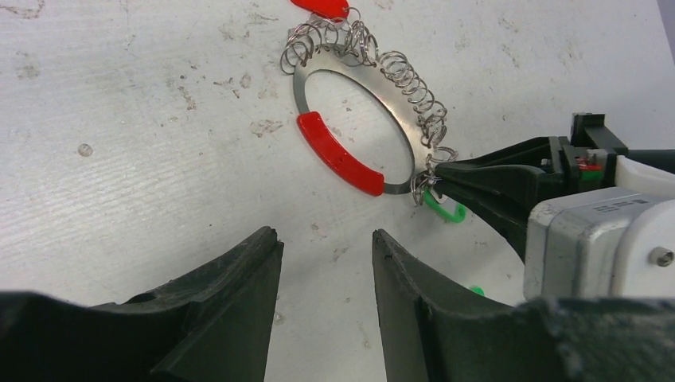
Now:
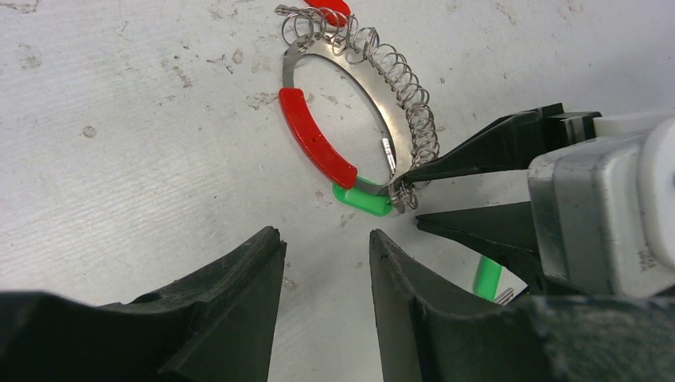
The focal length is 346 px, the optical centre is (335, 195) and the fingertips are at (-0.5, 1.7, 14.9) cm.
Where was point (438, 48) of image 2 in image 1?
[444, 86]
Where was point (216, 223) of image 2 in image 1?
[209, 252]
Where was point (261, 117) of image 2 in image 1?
[264, 145]
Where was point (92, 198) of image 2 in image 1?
[82, 220]
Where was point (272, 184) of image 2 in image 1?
[271, 214]
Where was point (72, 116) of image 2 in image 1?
[68, 132]
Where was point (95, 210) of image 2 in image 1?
[84, 233]
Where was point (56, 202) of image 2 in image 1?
[43, 223]
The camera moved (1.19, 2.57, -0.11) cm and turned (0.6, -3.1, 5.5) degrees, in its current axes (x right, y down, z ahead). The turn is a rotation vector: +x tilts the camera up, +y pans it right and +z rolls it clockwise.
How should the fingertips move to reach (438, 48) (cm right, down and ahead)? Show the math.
Match in image 1: (444, 86)
Lens distortion: small
With the camera's turn undone = (444, 86) rotated by (-0.6, 3.1, -5.5) degrees = (453, 77)
Parallax in y = 77 - 48 = 29 px
Pixels from centre = 77 - 195 = -118 px
Depth = (focal length × move down - pixels from centre × move ahead) / parallax = (346 × 2.57 - (-118) × (-0.11)) / 29 = (889.22 - 12.98) / 29 = 876.24 / 29 = 30.2 cm
Right of the camera = (x - centre x) × depth / focal length = (438 - 335) × 30.2 / 346 = 9.0 cm
Down from the camera = (y - centre y) × depth / focal length = (48 - 195) × 30.2 / 346 = -12.8 cm
From the fingertips = (right, down, depth) - fingertips = (9.0, -12.8, 30.2) - (-0.5, 1.7, 14.9) = (9.5, -14.5, 15.3) cm
Would closing now pinch that exact spot? no
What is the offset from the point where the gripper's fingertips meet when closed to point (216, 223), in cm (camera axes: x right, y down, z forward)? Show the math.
Match in image 1: (209, 252)
Lens distortion: small
With the camera's turn undone = (209, 252) rotated by (-0.6, 3.1, -5.5) degrees = (236, 265)
Parallax in y = 265 - 223 = 42 px
Pixels from centre = 265 - 195 = 70 px
Depth = (focal length × move down - pixels from centre × move ahead) / parallax = (346 × 2.57 - 70 × (-0.11)) / 42 = (889.22 - (-7.7)) / 42 = 896.92 / 42 = 21.4 cm
Right of the camera = (x - centre x) × depth / focal length = (216 - 335) × 21.4 / 346 = -7.4 cm
Down from the camera = (y - centre y) × depth / focal length = (223 - 195) × 21.4 / 346 = 1.7 cm
From the fingertips = (right, down, depth) - fingertips = (-7.4, 1.7, 21.4) - (-0.5, 1.7, 14.9) = (-6.9, 0.0, 6.5) cm
Would closing now pinch that exact spot? no
